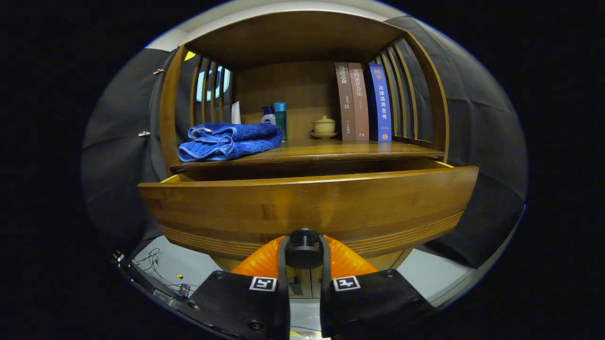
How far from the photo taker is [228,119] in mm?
448

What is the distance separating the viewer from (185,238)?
150mm

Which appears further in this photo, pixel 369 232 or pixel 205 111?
pixel 205 111

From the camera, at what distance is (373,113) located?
1.134 ft

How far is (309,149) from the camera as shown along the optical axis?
26.5cm

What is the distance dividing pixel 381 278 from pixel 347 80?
0.43 metres

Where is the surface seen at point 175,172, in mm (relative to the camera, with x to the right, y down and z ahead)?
(-253, -9, 221)

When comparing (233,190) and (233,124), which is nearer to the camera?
(233,190)

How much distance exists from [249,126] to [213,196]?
7.14 inches

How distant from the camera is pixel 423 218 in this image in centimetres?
14.6

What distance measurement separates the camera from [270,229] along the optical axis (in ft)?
0.47

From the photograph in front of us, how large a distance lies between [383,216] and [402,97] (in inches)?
14.31

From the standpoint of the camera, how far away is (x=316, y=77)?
46.0 cm

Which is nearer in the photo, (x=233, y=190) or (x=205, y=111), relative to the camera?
(x=233, y=190)

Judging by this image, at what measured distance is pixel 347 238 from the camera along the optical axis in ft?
0.49

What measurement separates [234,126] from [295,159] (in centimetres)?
13.4

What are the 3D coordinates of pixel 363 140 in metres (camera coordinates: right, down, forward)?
(0.149, -0.105, 0.371)
